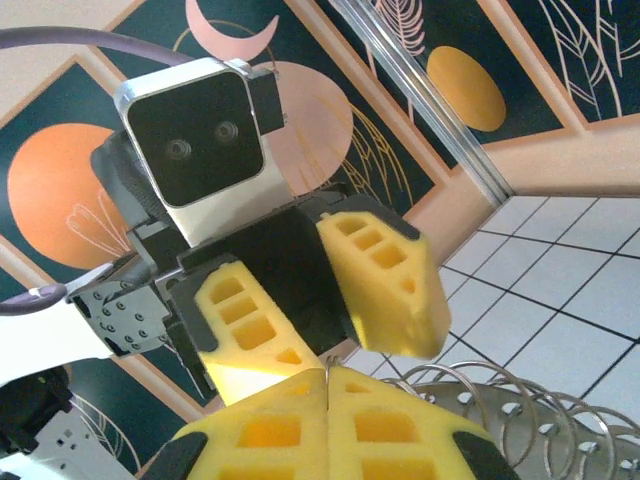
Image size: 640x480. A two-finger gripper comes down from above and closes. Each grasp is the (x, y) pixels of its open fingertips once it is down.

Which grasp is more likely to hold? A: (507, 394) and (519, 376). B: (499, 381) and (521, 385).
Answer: A

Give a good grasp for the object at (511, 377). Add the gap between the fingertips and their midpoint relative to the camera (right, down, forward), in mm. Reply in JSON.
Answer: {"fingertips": [[503, 393], [517, 373]], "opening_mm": 29, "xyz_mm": [212, 154, 435]}

